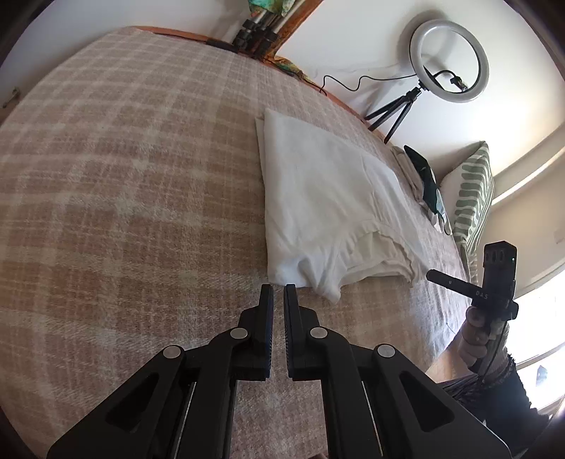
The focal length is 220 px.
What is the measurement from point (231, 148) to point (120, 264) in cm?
12.5

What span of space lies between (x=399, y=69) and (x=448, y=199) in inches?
23.32

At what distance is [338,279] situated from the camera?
0.512 feet

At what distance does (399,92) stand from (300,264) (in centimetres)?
58.8

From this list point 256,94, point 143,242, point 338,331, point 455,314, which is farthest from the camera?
point 455,314

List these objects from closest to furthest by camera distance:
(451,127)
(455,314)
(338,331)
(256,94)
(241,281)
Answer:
(241,281) < (338,331) < (256,94) < (455,314) < (451,127)

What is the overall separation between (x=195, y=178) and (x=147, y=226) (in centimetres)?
4.9

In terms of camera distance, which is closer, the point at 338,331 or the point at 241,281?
the point at 241,281

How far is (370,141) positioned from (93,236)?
1.594ft

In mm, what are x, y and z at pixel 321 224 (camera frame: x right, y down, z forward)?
(33, -8, 166)

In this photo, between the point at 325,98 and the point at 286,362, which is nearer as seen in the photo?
the point at 286,362

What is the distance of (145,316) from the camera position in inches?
3.45

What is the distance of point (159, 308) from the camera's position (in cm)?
9.4

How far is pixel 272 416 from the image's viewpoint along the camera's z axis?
0.095 metres

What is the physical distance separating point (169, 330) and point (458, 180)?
1.028 meters

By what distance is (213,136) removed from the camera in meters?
0.164

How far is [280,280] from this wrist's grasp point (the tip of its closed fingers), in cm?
0.7

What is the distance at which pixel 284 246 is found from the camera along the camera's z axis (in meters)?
0.140

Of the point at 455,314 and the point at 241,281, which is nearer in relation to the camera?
the point at 241,281

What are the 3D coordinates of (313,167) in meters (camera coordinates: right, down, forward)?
(0.032, -0.062, 0.193)

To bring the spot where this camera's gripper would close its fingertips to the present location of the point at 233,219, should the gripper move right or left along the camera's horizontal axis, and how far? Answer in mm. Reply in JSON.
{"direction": "left", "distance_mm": 30}

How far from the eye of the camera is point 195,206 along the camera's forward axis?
0.130m

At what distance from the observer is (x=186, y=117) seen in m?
0.157

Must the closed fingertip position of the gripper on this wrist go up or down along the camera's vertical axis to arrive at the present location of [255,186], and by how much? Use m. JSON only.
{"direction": "up", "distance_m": 0.072}

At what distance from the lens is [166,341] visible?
8.8cm

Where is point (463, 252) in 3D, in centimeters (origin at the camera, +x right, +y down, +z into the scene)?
(72.2, 7.1, 62.3)

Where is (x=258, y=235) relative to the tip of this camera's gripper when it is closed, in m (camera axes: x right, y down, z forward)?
(-0.014, -0.034, 0.017)
